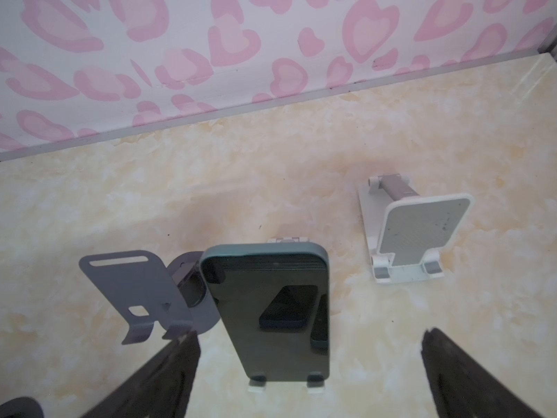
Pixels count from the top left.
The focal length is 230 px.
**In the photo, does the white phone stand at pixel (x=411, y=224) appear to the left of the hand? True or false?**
false

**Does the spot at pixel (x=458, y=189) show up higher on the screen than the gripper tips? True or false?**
true

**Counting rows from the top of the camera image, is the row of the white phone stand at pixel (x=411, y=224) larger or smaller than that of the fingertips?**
smaller

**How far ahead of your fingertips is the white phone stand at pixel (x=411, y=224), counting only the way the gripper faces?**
approximately 100 mm

